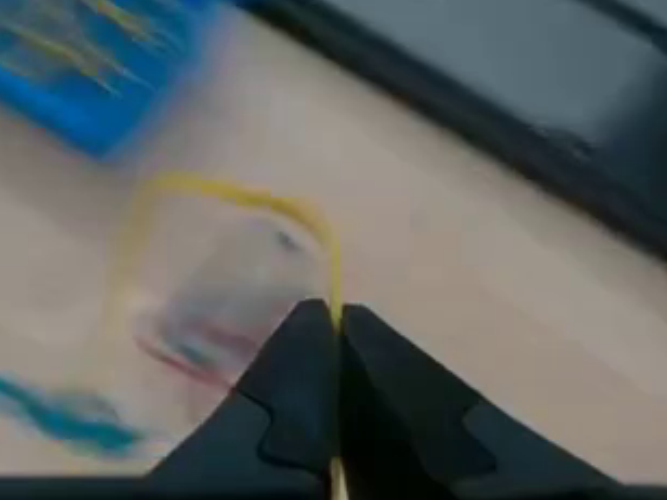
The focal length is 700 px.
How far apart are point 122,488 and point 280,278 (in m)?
0.29

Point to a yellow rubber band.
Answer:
(226,189)

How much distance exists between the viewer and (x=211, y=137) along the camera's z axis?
34.0 centimetres

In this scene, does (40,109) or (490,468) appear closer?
(490,468)

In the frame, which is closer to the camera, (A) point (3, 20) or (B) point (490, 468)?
(B) point (490, 468)

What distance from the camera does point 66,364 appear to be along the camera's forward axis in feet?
0.95

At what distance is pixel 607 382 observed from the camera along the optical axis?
13.04 inches

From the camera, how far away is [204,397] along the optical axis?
0.967 feet

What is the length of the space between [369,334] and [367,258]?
0.24m

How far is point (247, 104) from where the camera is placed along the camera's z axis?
1.148ft

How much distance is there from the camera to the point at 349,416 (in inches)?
3.49

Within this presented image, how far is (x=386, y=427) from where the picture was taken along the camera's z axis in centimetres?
7.7

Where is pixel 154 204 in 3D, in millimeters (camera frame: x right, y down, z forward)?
(-84, -21, 321)

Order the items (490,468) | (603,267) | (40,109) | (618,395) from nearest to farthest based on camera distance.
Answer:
(490,468) → (40,109) → (618,395) → (603,267)

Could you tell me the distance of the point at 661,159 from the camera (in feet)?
1.21

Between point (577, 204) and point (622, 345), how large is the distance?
72 mm

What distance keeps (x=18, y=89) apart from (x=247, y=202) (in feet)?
0.37

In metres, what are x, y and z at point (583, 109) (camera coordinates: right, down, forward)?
(0.130, -0.074, 0.376)
